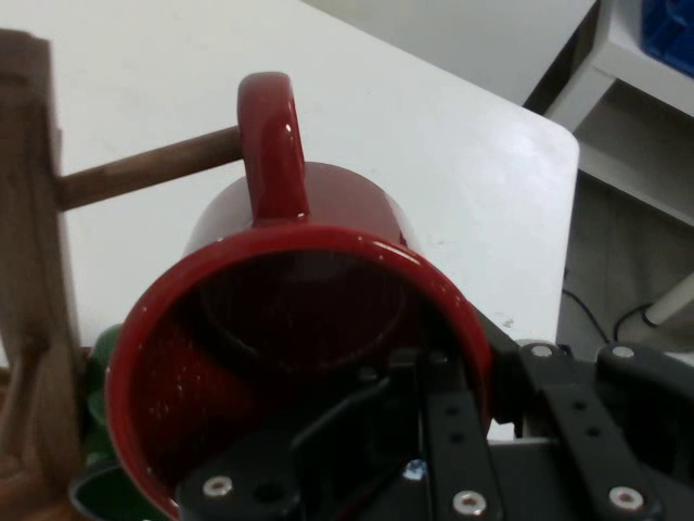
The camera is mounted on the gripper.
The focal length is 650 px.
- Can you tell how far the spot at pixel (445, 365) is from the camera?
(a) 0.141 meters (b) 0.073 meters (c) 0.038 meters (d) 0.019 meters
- (a)
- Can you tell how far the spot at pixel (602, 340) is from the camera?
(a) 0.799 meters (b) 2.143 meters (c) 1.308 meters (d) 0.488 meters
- (c)
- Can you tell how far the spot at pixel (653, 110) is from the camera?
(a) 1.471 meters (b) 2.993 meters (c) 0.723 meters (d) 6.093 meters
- (a)
